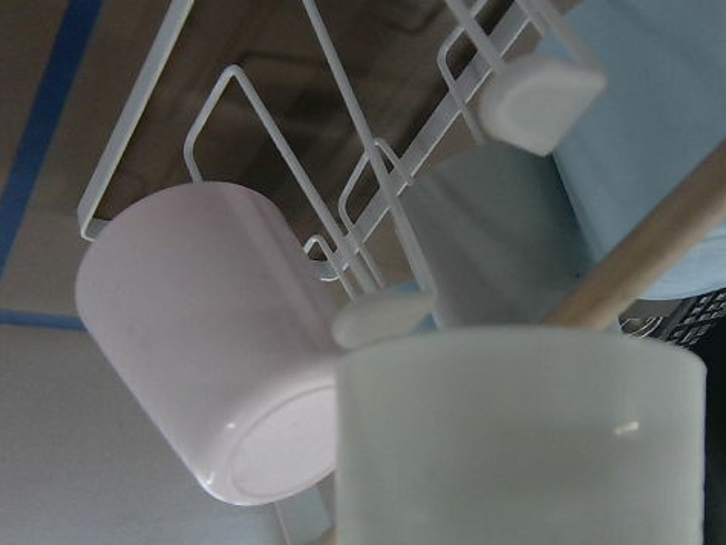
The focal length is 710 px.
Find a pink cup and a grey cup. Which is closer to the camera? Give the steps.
Pink cup: pixel (207, 345), depth ≈ 19.1 cm
Grey cup: pixel (483, 238), depth ≈ 23.7 cm
Compare the depths: 19.1 < 23.7
Answer: pink cup
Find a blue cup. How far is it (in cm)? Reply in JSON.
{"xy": [674, 138], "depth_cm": 20.2}
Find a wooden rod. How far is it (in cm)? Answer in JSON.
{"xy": [720, 169], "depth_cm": 15.8}
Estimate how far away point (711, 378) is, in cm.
60.0
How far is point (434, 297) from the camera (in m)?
0.181
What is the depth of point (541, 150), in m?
0.148
